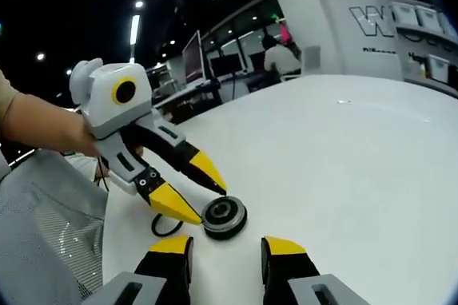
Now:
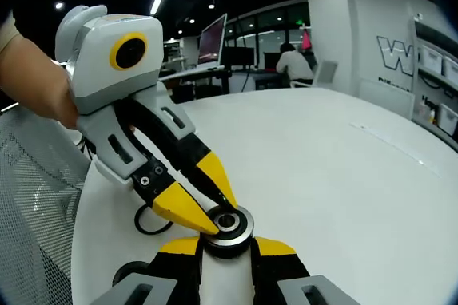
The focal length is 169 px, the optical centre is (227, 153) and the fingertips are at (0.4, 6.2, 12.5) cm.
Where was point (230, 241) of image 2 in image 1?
[223, 225]
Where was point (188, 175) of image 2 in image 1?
[186, 173]
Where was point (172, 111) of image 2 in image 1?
[167, 128]
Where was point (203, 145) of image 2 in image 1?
[193, 147]
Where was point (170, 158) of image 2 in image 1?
[171, 163]
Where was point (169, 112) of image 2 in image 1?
[165, 129]
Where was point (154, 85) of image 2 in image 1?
[150, 111]
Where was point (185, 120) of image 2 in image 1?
[177, 132]
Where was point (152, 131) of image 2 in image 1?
[155, 146]
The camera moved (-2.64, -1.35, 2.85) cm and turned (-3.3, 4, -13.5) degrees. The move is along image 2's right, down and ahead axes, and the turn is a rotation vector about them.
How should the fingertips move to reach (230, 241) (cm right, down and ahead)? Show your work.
In image 1: (223, 225)
Lens distortion: too large to triangulate
Depth by eye ≈ 10.6 cm
Right of the camera ≈ 0.2 cm
Down from the camera ≈ 6.2 cm
Offset = (right, down, depth) - fingertips = (0.2, 6.2, 10.6) - (0.4, 6.2, 12.5) = (-0.2, 0.0, -1.9) cm
Between the fingers? yes
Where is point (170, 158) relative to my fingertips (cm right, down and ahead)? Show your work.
In image 1: (171, 163)
Lens distortion: too large to triangulate
Depth by eye ≈ 13.2 cm
Right of the camera = (x - centre x) · depth / focal length = (170 - 227) · 13.2 / 169 = -4.5 cm
Down from the camera = (y - centre y) · depth / focal length = (158 - 153) · 13.2 / 169 = 0.4 cm
Offset = (right, down, depth) - fingertips = (-4.5, 0.4, 13.2) - (0.4, 6.2, 12.5) = (-4.9, -5.8, 0.7) cm
Between the fingers? no
